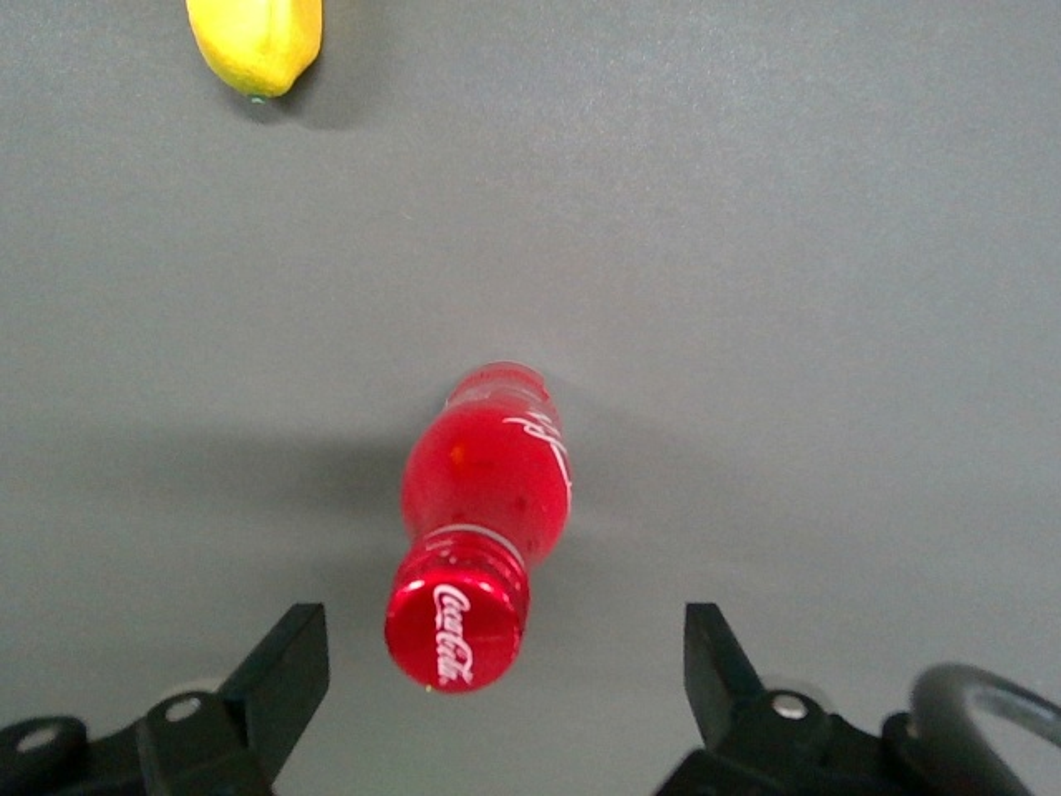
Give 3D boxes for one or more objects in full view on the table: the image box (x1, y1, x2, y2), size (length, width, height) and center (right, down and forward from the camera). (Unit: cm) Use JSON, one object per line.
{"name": "red coca-cola bottle", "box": [385, 362, 572, 693], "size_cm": [4.3, 3.9, 18.7], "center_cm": [-1.2, 1.6, 20.7]}

